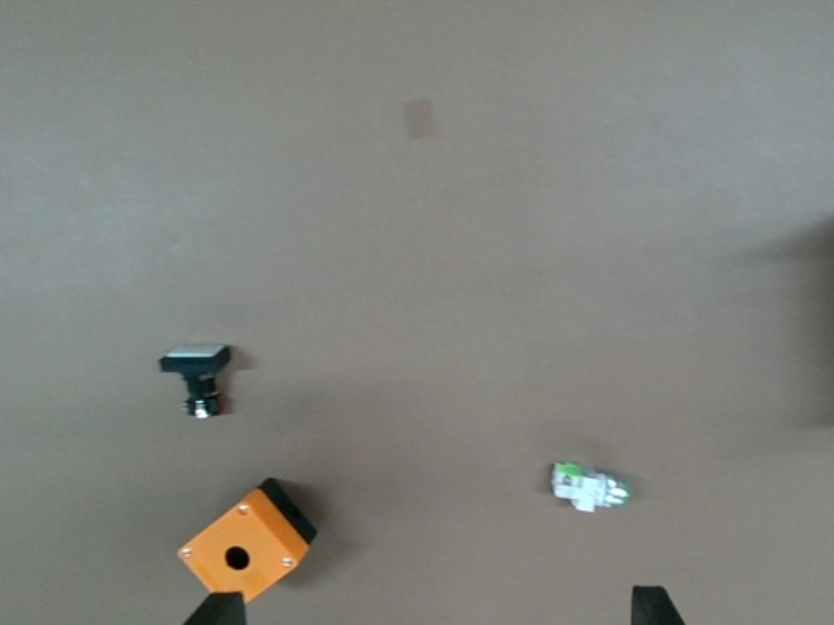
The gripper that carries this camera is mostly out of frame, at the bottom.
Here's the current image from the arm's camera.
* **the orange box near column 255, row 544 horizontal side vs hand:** left
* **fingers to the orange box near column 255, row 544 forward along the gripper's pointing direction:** 366 mm
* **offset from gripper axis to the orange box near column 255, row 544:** 180 mm to the left, then 126 mm down
